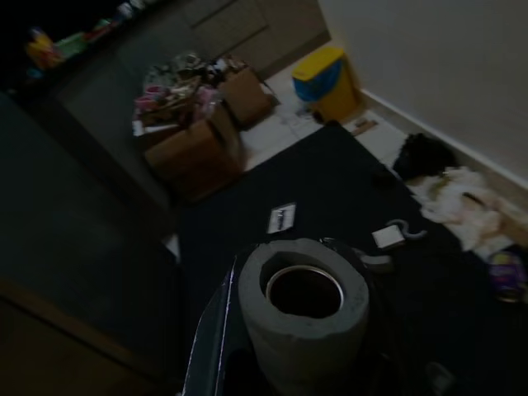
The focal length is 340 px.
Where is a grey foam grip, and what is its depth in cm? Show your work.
Location: (292, 342)
Edges: (245, 321), (367, 313)
Size in pixels = sqrt((367 - 245)**2 + (321 - 313)**2) = 122 px
Real size ~ 2.3 cm
Distance from the camera = focal length * real size / size in pixels = 340 * 2.3 / 122 = 6.4 cm
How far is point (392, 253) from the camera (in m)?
0.946
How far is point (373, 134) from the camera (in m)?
1.395
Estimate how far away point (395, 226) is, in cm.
98.3
